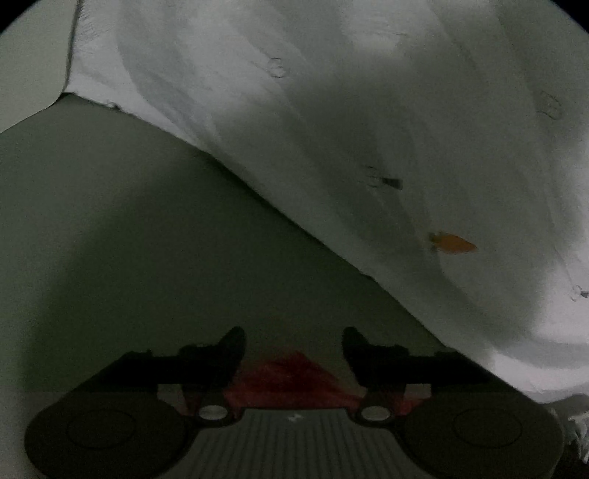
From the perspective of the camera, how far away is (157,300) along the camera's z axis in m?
0.214

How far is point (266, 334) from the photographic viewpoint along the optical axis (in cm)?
24.9

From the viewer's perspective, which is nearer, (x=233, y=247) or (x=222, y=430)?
(x=222, y=430)

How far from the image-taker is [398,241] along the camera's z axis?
0.341 meters

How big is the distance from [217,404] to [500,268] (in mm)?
387

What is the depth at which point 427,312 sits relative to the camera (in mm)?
389

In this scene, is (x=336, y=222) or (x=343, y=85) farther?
(x=336, y=222)

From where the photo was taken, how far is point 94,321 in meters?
0.172

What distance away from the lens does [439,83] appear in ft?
0.697

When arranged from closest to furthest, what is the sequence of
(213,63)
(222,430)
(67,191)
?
(222,430), (67,191), (213,63)

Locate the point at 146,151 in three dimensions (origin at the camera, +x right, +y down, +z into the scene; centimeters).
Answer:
(-20.0, -14.8, 31.0)

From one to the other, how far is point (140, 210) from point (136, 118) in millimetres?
216

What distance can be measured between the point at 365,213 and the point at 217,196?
0.192 m

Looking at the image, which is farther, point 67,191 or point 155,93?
point 155,93

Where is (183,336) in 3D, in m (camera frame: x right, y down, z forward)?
(-0.092, 0.064, 0.208)

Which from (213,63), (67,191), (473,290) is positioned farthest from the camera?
(473,290)

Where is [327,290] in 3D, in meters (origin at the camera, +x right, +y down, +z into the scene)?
(0.043, 0.038, 0.326)

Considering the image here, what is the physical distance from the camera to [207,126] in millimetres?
338

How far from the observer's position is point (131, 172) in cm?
27.7

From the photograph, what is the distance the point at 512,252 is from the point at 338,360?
0.906 ft

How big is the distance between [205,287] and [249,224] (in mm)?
110

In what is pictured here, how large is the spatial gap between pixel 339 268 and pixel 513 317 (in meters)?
0.308

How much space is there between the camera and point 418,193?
11.56 inches
